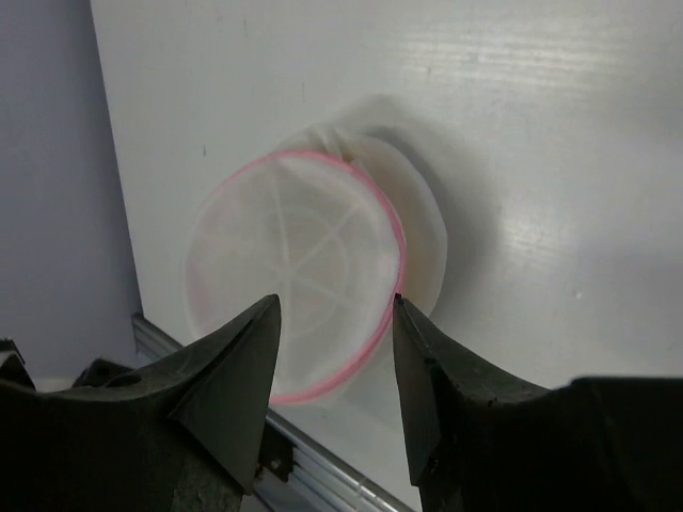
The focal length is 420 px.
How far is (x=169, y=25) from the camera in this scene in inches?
16.95

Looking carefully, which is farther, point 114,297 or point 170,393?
point 114,297

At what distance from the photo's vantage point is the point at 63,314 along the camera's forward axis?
0.633 metres

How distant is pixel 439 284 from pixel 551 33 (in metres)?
0.172

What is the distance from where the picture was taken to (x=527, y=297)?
278mm

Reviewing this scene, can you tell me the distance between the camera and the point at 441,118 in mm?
279

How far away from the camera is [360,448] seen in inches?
17.27

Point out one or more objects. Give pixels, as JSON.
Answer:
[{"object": "bag", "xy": [294, 272]}]

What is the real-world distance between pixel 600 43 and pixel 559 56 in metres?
0.019

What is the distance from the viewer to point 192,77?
0.430 m

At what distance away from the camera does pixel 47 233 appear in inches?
23.05

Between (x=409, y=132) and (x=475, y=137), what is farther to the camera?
(x=409, y=132)

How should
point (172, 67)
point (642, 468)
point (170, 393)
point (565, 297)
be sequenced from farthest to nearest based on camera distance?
point (172, 67) > point (565, 297) > point (170, 393) > point (642, 468)

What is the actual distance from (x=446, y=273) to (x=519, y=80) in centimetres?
13.7

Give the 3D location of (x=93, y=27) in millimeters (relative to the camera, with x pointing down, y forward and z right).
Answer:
(-308, 562, -349)

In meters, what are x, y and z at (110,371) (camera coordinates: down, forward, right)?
(0.078, 0.276, -0.159)

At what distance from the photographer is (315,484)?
20.05 inches

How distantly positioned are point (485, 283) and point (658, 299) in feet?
0.328
